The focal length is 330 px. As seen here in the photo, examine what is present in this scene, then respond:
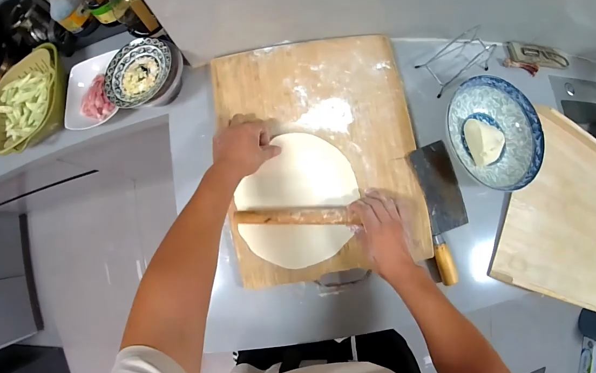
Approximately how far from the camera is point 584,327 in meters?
1.176

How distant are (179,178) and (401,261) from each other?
0.434 metres

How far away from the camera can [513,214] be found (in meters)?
0.583

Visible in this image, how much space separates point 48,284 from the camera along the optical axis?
1.308 meters

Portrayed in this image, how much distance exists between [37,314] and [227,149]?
5.222 ft

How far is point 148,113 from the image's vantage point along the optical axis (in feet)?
2.055

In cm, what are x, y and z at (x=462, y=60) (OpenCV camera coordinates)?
(36.9, -30.2, 65.7)

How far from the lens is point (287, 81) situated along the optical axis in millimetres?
613

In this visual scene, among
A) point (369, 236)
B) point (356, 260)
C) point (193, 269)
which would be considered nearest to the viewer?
point (193, 269)

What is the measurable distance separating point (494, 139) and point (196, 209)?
0.548 meters

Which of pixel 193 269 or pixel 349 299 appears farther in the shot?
pixel 349 299

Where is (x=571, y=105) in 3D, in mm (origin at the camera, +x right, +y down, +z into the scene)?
(824, -283, 738)

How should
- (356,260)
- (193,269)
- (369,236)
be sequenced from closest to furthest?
1. (193,269)
2. (369,236)
3. (356,260)

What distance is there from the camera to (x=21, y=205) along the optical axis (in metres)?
1.415

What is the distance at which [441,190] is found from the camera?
585 millimetres

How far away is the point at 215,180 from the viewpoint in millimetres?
437

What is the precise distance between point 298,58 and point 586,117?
0.956 m

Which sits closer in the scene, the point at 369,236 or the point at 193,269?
the point at 193,269

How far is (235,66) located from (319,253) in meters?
0.394

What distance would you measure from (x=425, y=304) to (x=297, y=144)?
13.70 inches

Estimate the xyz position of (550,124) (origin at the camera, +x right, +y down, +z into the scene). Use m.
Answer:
(0.578, -0.165, 0.597)

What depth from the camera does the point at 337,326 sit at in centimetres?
60.1
